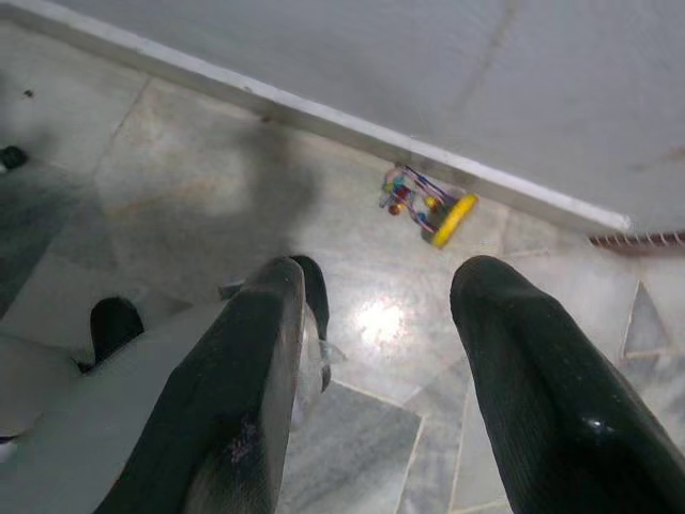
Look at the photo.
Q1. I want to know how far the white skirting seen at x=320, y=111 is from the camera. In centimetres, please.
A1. 56 centimetres

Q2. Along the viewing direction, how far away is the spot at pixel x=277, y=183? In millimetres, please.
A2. 645 millimetres

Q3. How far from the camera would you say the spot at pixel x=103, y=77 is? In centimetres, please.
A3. 65 centimetres

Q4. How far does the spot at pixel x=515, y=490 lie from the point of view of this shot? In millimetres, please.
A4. 69 millimetres

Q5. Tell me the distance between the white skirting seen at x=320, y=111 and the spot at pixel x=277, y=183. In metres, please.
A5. 0.14 metres

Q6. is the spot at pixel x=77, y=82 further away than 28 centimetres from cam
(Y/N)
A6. Y

